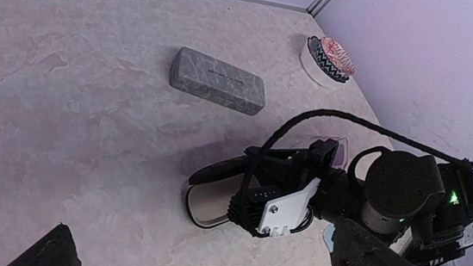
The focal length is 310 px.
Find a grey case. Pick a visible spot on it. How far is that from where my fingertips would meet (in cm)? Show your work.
Where the fingertips would meet: pixel (204, 243), depth ≈ 9.4 cm
Grey case: pixel (201, 75), depth ≈ 46.8 cm
Ahead = object depth - fingertip depth = 46.8 - 9.4 = 37.4 cm
Right of the fingertips ≈ -0.1 cm
Down from the fingertips ≈ -7.7 cm
Total distance = sqrt(ahead^2 + right^2 + down^2) = sqrt(37.4^2 + (-0.1)^2 + (-7.7)^2) = 38.2 cm
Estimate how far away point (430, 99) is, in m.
0.669
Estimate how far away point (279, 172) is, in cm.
30.4
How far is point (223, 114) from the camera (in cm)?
49.0
